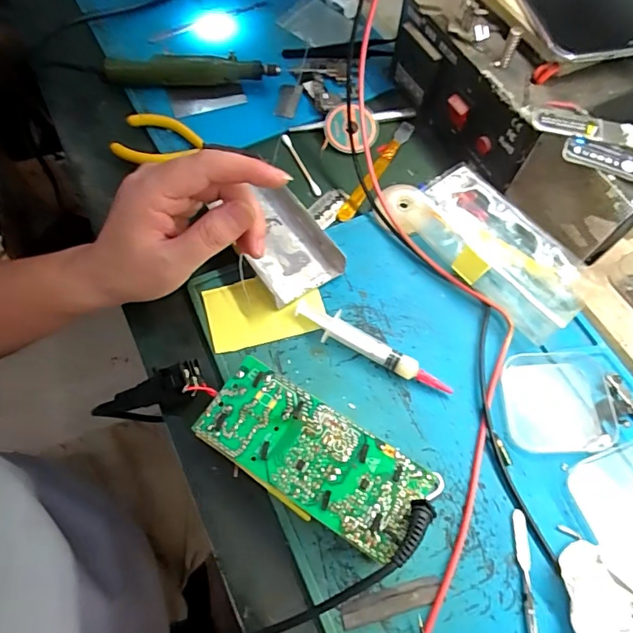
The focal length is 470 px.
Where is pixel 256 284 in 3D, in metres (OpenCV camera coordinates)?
(-0.044, -0.023, 0.347)

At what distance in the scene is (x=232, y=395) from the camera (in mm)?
287

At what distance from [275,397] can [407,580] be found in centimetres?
12.7

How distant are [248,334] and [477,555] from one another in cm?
19.6

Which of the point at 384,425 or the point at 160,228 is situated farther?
the point at 384,425

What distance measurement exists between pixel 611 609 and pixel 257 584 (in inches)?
7.56

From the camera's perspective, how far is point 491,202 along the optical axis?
34.1 cm

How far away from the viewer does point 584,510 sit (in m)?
0.28

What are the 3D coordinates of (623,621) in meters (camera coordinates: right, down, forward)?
(0.164, 0.163, 0.253)

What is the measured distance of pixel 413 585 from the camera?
0.868 ft

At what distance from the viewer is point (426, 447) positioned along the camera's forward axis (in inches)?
11.76

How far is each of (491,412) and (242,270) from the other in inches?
7.70

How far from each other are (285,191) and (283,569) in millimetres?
259

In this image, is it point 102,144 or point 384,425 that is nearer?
point 384,425

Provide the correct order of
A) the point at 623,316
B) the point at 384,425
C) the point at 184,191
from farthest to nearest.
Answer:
the point at 623,316
the point at 384,425
the point at 184,191

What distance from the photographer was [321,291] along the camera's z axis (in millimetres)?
348

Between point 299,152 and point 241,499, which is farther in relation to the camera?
point 299,152

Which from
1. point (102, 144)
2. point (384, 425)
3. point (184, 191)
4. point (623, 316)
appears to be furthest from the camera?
point (102, 144)

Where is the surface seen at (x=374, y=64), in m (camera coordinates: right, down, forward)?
(0.056, -0.244, 0.458)

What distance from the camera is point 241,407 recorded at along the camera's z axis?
11.18 inches

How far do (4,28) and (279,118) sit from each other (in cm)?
66.5

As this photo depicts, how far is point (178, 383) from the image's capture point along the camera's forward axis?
0.928 feet

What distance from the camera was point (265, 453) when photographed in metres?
0.27
